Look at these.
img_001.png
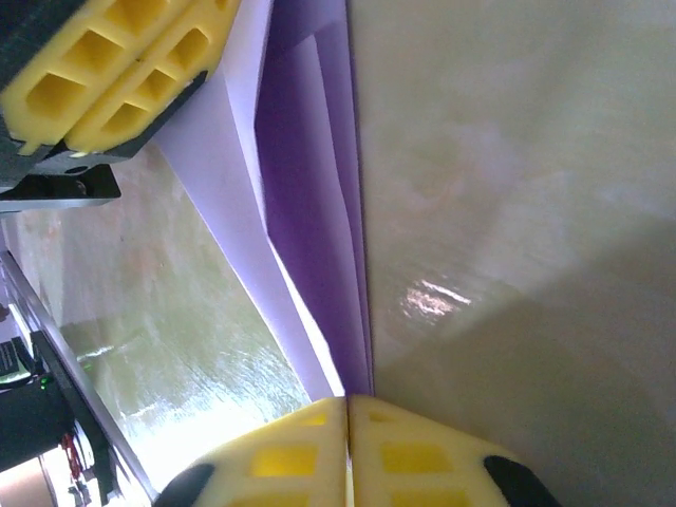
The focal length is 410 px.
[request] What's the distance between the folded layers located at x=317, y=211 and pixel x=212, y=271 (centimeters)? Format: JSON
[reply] {"answer_cm": 5.7}
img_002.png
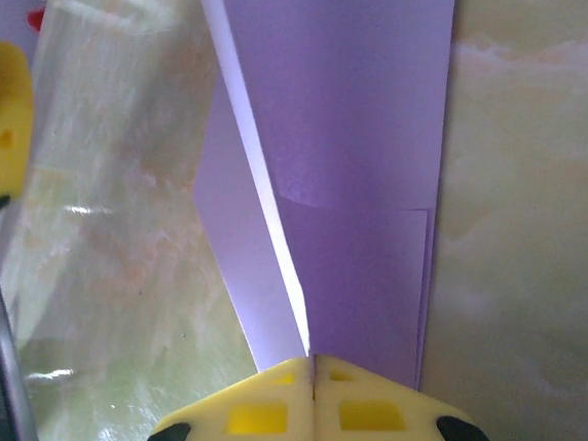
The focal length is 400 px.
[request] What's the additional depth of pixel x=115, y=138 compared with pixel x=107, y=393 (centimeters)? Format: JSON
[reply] {"answer_cm": 4.1}
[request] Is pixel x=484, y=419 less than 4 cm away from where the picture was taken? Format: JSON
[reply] {"answer": false}
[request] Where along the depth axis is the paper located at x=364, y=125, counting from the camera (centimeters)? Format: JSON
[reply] {"answer_cm": 10.3}
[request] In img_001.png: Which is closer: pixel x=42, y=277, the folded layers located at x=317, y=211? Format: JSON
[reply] {"answer": "folded layers located at x=317, y=211"}
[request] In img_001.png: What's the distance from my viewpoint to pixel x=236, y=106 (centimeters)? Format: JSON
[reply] {"answer_cm": 10.5}
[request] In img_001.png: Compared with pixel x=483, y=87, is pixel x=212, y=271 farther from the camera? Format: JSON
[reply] {"answer": true}
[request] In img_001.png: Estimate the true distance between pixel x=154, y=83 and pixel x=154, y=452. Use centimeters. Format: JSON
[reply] {"answer_cm": 19.8}
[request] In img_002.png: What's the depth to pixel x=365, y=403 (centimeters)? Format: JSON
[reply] {"answer_cm": 7.0}
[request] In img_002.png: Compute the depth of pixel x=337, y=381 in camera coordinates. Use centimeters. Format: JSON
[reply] {"answer_cm": 7.8}
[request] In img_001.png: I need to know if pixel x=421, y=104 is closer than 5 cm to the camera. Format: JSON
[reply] {"answer": false}
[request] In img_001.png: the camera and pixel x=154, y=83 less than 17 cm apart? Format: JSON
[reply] {"answer": true}
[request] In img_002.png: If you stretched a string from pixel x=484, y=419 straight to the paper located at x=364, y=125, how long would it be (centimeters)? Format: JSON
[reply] {"answer_cm": 7.1}
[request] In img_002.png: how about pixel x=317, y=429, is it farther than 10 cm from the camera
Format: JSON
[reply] {"answer": false}
